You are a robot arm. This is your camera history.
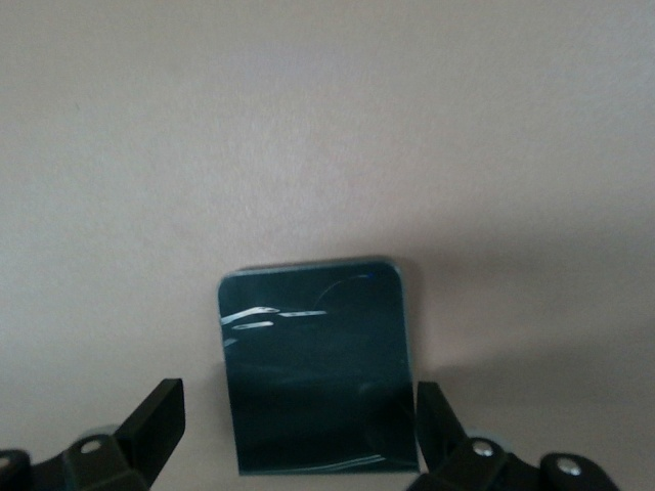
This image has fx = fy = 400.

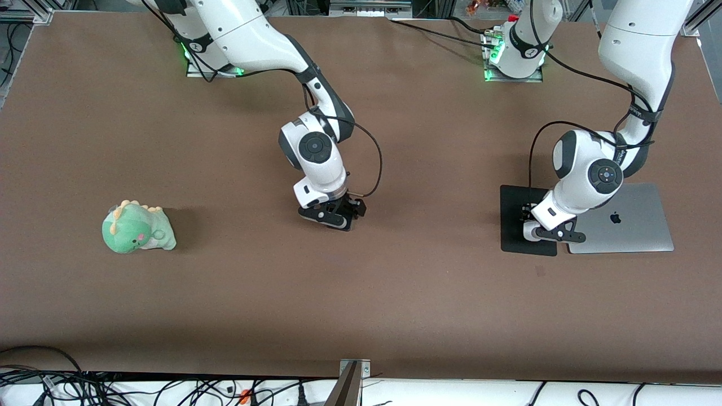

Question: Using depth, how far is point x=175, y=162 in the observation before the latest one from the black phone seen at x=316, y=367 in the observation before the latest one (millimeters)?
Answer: around 109 millimetres

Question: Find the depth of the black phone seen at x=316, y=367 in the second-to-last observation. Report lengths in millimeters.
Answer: around 160 millimetres

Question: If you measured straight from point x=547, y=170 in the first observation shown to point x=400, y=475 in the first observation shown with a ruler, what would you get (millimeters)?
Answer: around 140 millimetres

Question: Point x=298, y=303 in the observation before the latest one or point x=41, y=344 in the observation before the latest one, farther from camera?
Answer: point x=41, y=344 in the observation before the latest one

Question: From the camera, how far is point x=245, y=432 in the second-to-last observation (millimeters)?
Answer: around 164 millimetres

